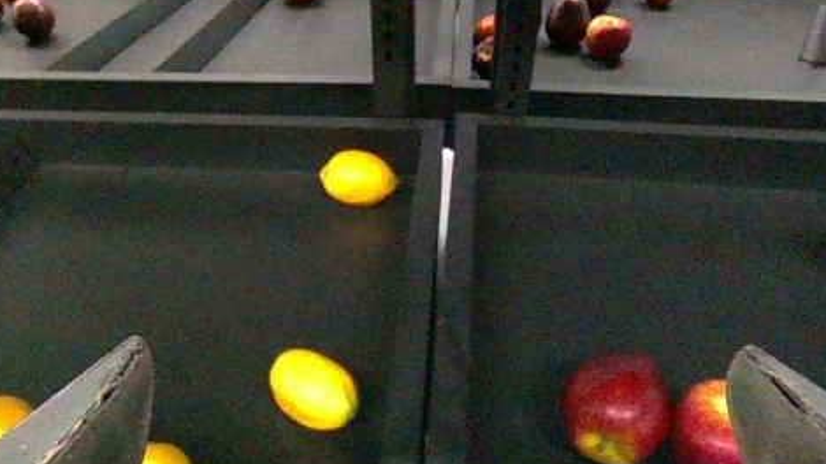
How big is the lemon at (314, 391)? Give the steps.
Actual size ≈ 7.8 cm
Edge pixels: (271, 370), (356, 412)
Apparent size = √((356 - 271)² + (412 - 370)²) = 95 px
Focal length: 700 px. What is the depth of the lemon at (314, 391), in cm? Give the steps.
Distance = focal length × actual size / apparent size = 700 × 7.8 / 95 = 57.5 cm
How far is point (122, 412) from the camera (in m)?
0.088
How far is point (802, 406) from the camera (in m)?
0.085
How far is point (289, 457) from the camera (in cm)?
54.4
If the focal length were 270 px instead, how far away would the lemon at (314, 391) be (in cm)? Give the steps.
Distance = focal length × actual size / apparent size = 270 × 7.8 / 95 = 22.2 cm
